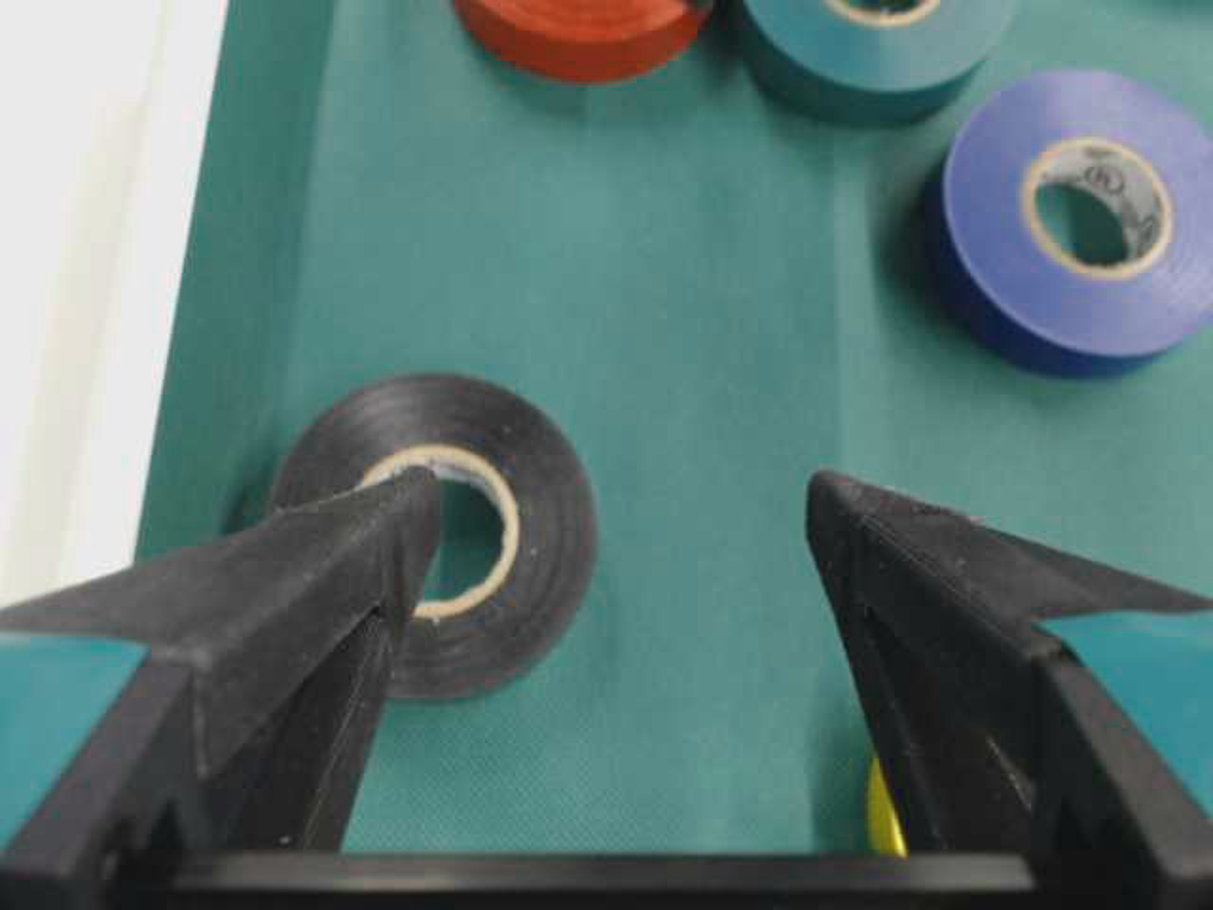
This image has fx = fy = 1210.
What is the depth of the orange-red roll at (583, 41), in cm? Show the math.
True size ≈ 5.2 cm
Edge pixels: (482, 41), (690, 41)
Apparent size = 690 − 482 = 208 px
Distance from the camera = focal length × true size ÷ apparent size = 1210 × 5.2 ÷ 208 = 30.2 cm
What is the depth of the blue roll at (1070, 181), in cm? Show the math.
True size ≈ 7.3 cm
Edge pixels: (1070, 71), (1070, 374)
Apparent size = 374 − 71 = 303 px
Distance from the camera = focal length × true size ÷ apparent size = 1210 × 7.3 ÷ 303 = 29.2 cm
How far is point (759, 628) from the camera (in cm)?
26.5
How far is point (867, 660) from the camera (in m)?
0.142
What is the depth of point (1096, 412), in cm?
28.4
